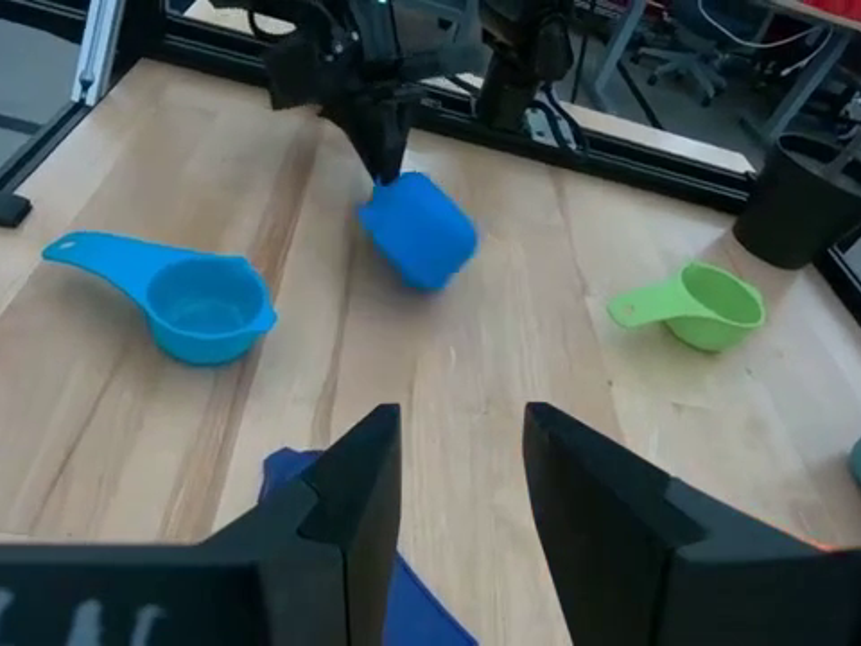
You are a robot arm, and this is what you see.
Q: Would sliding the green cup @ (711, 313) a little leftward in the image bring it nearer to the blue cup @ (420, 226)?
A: yes
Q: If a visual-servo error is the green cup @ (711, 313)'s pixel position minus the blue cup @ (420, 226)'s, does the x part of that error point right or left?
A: right
